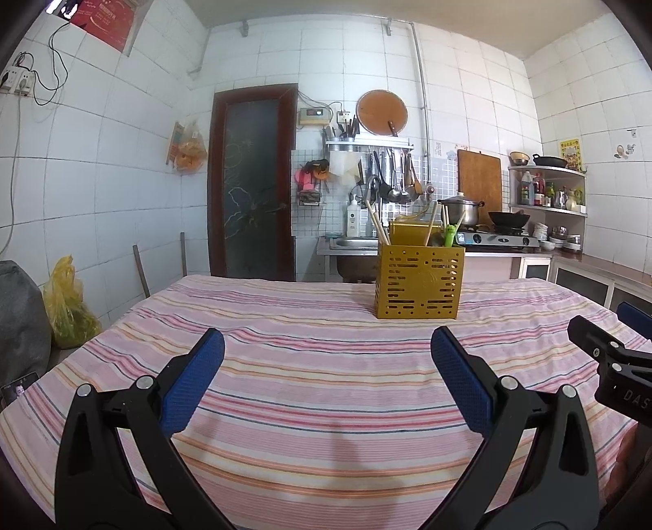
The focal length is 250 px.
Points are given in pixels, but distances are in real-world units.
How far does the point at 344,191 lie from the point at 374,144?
1.238 ft

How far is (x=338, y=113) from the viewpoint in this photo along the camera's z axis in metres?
1.526

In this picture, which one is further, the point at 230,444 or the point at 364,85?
the point at 364,85

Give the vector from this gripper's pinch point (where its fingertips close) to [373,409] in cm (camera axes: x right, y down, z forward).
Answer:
(4.6, 10.8, 7.7)

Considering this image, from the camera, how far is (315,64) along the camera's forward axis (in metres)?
1.466

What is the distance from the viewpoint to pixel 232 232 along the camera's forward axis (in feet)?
5.678

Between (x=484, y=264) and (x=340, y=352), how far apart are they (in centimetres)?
123.7

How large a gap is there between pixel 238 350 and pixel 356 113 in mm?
1702

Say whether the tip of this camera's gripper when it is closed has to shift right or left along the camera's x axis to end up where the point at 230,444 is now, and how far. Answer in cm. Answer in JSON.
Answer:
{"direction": "left", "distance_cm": 7.8}

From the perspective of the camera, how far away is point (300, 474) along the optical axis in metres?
0.134

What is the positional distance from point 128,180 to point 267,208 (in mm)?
961

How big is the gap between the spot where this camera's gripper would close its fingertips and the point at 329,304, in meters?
0.351

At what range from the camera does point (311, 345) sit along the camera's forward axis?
0.330 meters

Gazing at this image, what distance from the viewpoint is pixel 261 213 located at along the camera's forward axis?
1701 millimetres

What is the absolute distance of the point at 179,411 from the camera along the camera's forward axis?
0.198ft

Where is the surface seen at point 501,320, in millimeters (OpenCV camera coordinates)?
(315, 110, 364)

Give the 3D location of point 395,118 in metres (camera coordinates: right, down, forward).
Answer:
(0.493, -0.996, 1.535)

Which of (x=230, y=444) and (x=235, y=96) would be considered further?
(x=235, y=96)

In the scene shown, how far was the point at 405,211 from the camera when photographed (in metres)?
1.634

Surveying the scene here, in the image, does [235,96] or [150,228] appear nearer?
[150,228]

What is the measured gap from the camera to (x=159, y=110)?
3.852ft

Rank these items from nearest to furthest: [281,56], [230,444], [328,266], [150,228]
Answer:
1. [230,444]
2. [328,266]
3. [150,228]
4. [281,56]

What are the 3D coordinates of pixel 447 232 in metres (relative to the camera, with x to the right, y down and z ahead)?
(0.234, -0.053, 0.446)

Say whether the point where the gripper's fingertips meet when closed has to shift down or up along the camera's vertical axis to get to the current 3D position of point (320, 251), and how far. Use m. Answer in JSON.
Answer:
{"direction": "up", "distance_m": 0.071}

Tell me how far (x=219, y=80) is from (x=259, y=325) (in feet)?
6.576

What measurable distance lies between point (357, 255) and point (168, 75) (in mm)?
1785

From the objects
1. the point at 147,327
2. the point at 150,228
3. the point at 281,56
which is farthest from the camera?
the point at 281,56
